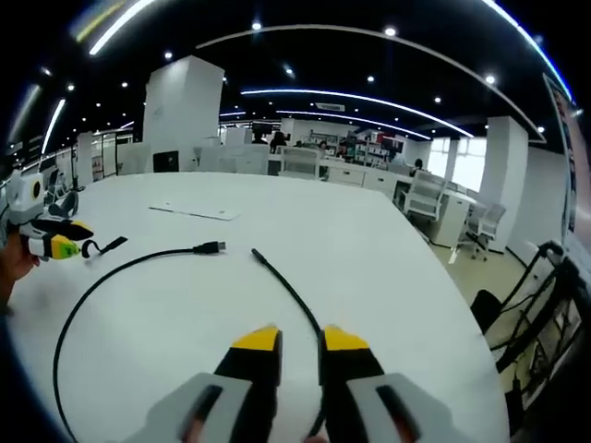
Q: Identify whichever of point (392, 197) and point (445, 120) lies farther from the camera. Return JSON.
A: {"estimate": "point (445, 120)"}
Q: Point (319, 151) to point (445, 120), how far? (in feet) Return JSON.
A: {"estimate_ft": 15.5}
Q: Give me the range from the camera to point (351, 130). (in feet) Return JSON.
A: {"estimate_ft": 17.3}
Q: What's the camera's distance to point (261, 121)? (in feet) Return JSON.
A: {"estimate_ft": 17.6}
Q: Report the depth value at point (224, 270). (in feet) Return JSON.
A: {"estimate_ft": 0.8}
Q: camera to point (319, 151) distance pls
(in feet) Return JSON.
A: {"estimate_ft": 6.5}
